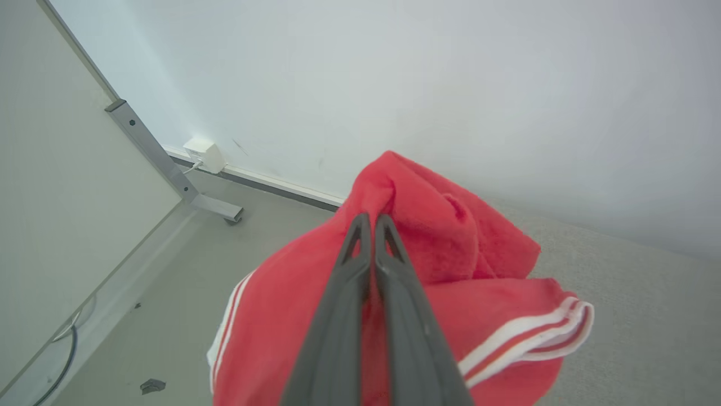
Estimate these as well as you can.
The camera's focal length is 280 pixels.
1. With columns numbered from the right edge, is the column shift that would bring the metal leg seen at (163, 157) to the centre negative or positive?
Negative.
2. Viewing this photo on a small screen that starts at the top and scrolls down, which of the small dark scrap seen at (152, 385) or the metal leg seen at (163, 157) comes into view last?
The small dark scrap.
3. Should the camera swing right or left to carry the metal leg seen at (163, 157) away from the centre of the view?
Right.
